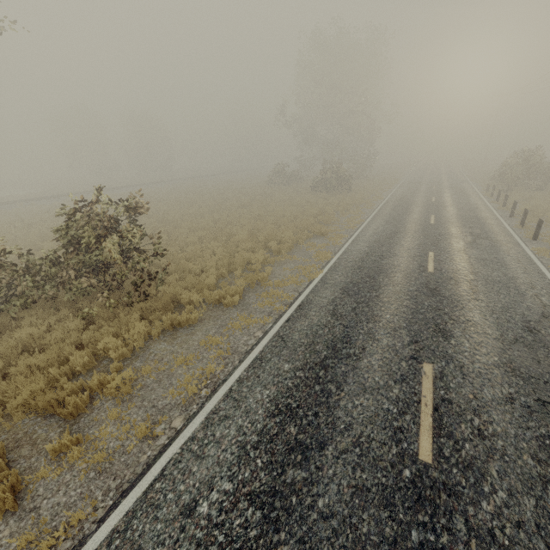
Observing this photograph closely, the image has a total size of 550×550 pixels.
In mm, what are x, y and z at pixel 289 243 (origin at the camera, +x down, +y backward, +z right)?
(-1624, -14242, 734)

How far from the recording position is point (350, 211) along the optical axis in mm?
20625

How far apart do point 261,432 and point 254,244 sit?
378 inches

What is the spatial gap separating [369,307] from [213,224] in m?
13.7

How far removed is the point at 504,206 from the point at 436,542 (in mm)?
22800

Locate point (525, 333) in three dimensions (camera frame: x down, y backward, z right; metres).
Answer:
(1.40, -6.66, 6.07)

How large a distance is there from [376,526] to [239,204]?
23.9 metres

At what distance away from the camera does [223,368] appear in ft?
20.9

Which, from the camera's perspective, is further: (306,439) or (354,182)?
(354,182)

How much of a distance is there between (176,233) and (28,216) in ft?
60.1

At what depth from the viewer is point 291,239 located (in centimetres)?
1443

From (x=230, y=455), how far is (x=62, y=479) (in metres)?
2.68

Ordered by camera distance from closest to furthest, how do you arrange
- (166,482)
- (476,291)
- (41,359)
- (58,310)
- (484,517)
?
1. (484,517)
2. (166,482)
3. (41,359)
4. (476,291)
5. (58,310)

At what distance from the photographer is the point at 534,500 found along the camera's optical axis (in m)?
3.56

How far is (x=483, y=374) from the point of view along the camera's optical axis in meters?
5.50

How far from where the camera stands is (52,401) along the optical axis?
511 cm

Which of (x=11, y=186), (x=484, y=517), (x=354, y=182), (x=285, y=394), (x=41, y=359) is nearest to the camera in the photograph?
(x=484, y=517)

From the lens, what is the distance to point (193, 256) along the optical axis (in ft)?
42.4

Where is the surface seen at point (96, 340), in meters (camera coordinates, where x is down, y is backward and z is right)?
(1.85, -7.75, -5.03)

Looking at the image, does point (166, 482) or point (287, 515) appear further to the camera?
point (166, 482)

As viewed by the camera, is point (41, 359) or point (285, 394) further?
point (41, 359)

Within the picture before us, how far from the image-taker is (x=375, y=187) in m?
31.5

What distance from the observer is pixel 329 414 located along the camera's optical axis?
15.9ft
